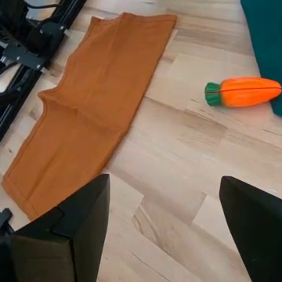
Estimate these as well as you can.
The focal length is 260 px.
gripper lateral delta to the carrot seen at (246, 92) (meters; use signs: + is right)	0.122
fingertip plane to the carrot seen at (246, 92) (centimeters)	22.0
